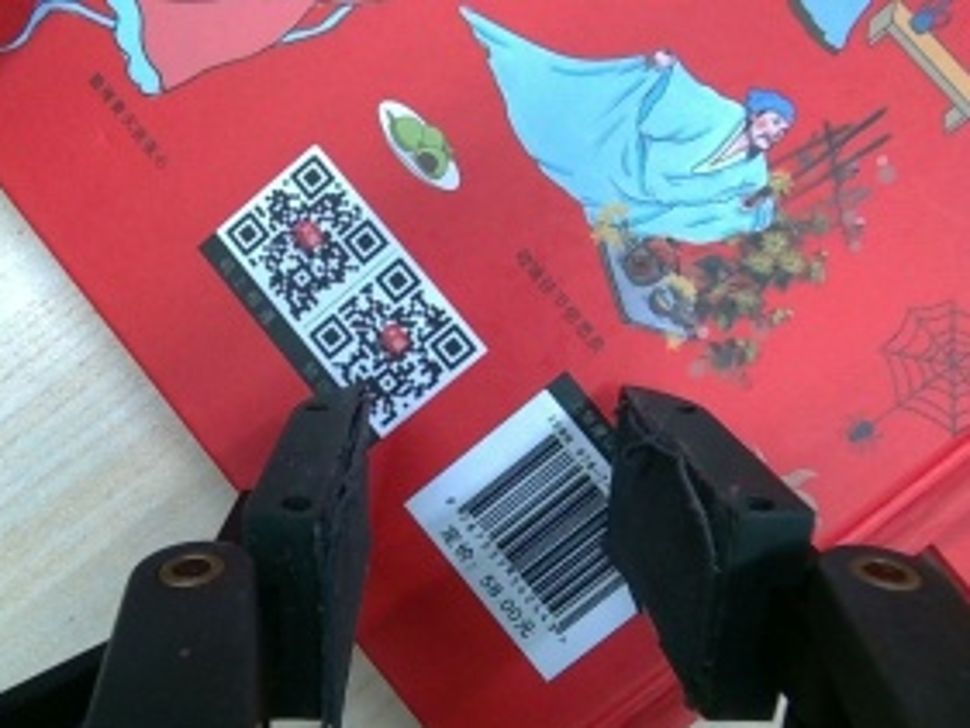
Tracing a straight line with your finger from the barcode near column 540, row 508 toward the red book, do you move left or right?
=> right
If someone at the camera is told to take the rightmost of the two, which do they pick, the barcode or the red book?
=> the red book
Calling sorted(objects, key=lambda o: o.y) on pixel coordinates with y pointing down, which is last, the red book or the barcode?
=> the barcode
